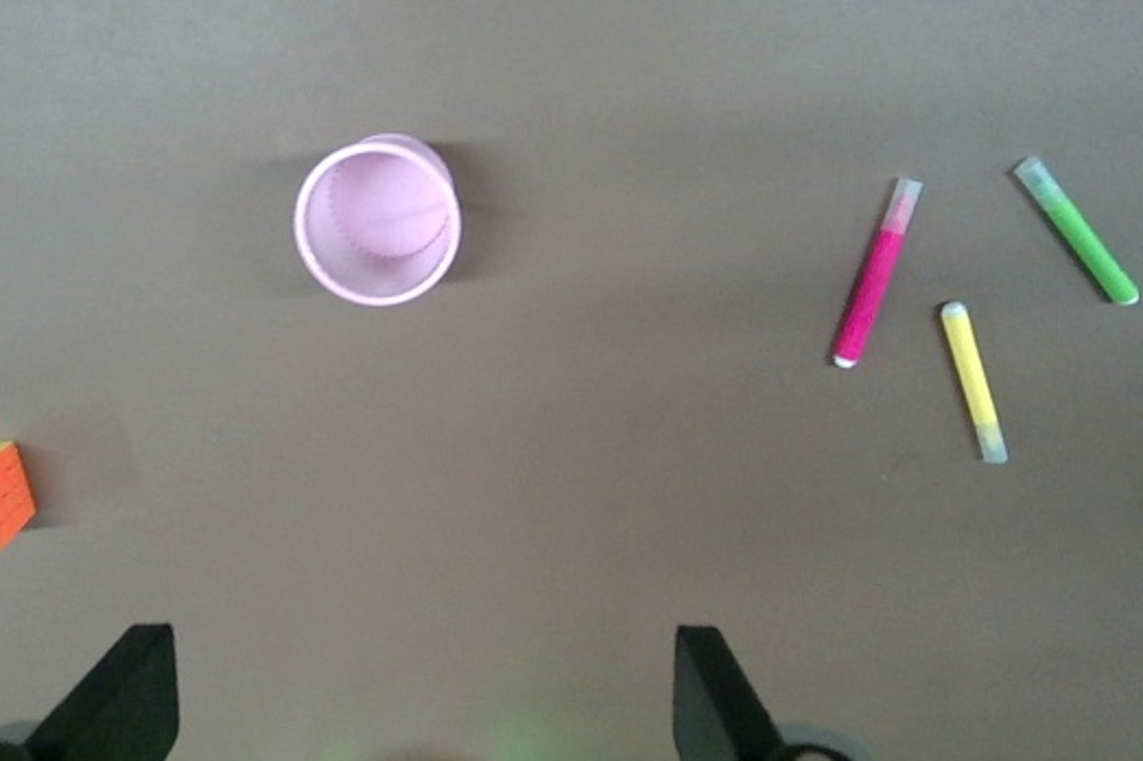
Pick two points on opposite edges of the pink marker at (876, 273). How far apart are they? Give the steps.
Actual span ≈ 13.2 cm
Edges: (842, 367), (911, 180)
Apparent span = √((911 - 842)² + (367 - 180)²) = 199 px
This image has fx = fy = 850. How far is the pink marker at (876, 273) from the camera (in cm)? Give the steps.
Depth = focal length × actual span / apparent span = 850 × 13.2 / 199 = 56.4 cm
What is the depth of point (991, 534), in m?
0.65
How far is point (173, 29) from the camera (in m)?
0.52
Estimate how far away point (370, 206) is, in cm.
55.1
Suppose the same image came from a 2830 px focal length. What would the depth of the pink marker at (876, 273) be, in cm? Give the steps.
Depth = focal length × actual span / apparent span = 2830 × 13.2 / 199 = 187.7 cm
